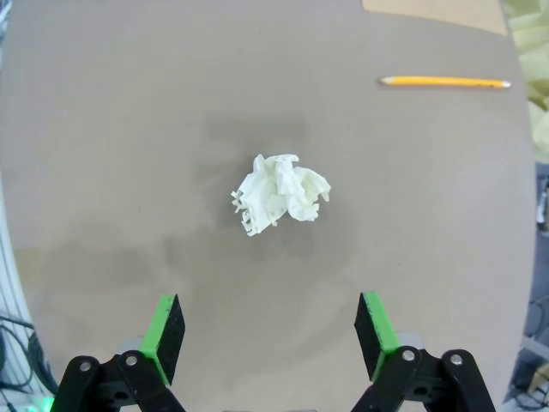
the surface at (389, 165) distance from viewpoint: 26.1 cm.
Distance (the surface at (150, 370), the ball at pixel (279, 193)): 16.7 cm.
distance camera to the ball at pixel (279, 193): 23.2 cm.
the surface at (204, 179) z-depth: 24.6 cm.
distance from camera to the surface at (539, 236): 136.2 cm.
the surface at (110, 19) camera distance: 21.8 cm.
